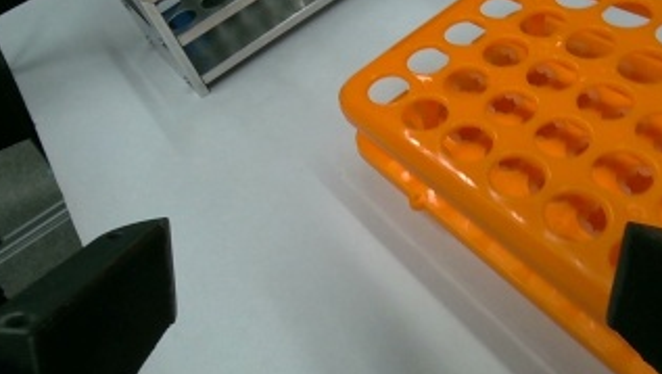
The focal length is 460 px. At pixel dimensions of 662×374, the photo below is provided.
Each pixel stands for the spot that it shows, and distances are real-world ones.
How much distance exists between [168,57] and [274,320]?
205 millimetres

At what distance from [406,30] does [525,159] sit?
0.16m

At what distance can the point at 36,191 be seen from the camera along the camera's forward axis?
4.433 ft

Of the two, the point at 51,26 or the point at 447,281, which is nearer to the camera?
the point at 447,281

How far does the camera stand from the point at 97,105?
1.069ft

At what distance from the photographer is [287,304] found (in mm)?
198

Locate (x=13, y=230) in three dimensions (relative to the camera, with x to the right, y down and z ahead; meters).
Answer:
(-0.879, 0.122, 1.273)

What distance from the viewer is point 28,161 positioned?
1447 mm

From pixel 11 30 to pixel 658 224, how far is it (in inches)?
20.40

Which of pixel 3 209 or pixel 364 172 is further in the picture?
pixel 3 209

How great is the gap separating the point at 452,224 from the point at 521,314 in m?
0.04

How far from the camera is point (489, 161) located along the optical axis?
0.15m

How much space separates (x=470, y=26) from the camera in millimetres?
231

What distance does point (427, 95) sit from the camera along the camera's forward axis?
0.18 metres

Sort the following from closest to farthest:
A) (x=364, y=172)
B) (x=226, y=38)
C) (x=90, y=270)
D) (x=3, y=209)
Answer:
(x=90, y=270) < (x=364, y=172) < (x=226, y=38) < (x=3, y=209)

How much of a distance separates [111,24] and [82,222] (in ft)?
0.69

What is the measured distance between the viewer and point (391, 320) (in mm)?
181

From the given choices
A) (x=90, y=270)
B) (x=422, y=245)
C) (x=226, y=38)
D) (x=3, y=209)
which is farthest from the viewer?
(x=3, y=209)

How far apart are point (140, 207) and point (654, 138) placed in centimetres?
24.1

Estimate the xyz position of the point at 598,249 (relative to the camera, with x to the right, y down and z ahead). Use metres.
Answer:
(0.077, 0.018, 0.128)

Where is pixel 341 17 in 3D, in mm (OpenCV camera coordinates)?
(7, -116, 314)

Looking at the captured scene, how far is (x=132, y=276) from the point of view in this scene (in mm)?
78

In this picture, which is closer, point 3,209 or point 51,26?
point 51,26
